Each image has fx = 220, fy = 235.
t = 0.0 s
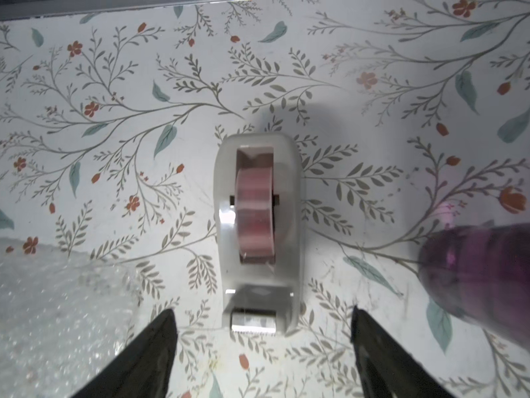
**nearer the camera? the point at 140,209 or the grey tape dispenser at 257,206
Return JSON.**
{"result": "grey tape dispenser at 257,206"}

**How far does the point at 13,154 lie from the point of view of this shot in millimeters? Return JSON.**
{"result_mm": 229}

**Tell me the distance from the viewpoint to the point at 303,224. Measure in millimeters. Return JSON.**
{"result_mm": 172}

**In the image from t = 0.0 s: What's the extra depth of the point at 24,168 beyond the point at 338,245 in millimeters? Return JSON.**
{"result_mm": 59}

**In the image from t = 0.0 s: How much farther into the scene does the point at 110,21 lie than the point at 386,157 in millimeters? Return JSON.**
{"result_mm": 68}

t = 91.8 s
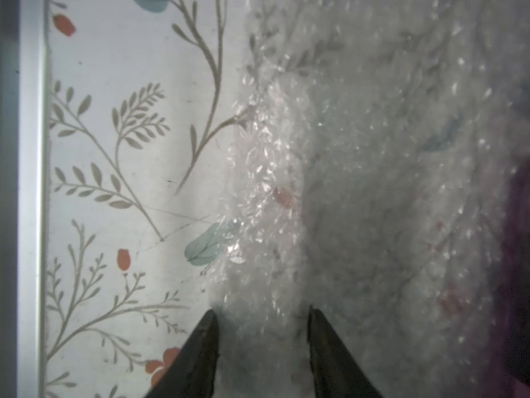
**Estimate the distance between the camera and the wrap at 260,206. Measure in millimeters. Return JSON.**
{"result_mm": 94}

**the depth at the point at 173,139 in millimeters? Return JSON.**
{"result_mm": 90}

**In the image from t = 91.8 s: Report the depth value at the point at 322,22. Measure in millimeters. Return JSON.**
{"result_mm": 89}

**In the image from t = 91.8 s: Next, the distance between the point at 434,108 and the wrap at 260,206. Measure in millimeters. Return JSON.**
{"result_mm": 83}

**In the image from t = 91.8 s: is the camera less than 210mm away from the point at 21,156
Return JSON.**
{"result": true}

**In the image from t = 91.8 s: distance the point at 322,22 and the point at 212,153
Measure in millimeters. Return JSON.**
{"result_mm": 66}

